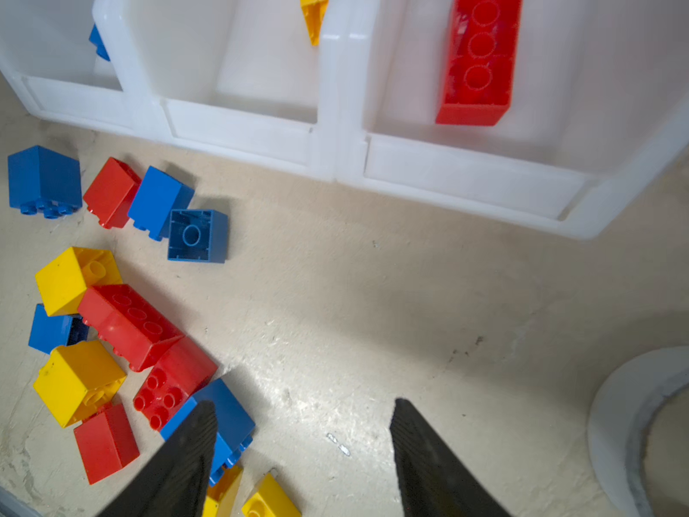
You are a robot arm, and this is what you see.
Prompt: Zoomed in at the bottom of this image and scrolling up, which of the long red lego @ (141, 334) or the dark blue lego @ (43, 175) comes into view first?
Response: the long red lego

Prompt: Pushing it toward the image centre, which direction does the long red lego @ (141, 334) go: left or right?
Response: right

